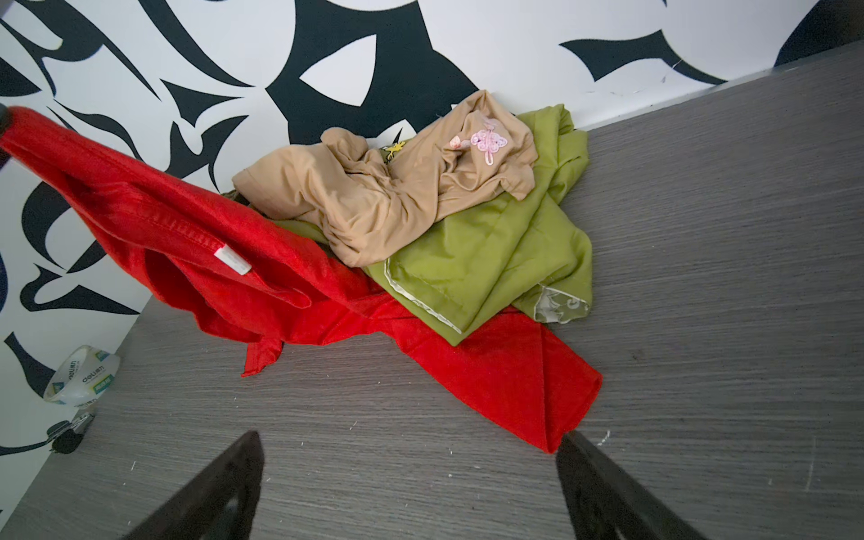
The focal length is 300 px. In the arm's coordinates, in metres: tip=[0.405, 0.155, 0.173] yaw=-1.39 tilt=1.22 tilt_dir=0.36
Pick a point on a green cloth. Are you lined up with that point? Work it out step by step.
Green cloth: pixel (491, 252)
Where the gripper would land if it went straight down: (516, 498)
Gap right in the picture ≈ 0.025 m (measured in the arm's xy plane; from this camera angle, the point appears left of the landing spot)
Gap up in the picture ≈ 0.155 m
Picture right, in the arm's axes = (cos(yaw), sin(yaw)) = (cos(-1.39), sin(-1.39)) = (0.180, -0.984)
Picture up, in the arm's axes = (-sin(yaw), cos(yaw)) = (0.984, 0.180)
Move = gap right × picture right + gap up × picture up = 0.025 × (0.180, -0.984) + 0.155 × (0.984, 0.180) = (0.157, 0.003) m
Goal = tip + move = (0.405, 0.155) + (0.157, 0.003) = (0.562, 0.158) m
Distance to move = √(0.157² + 0.003²) = 0.157 m
Lined up (within 0.02 m)? 0.157 ≥ 0.02, so no
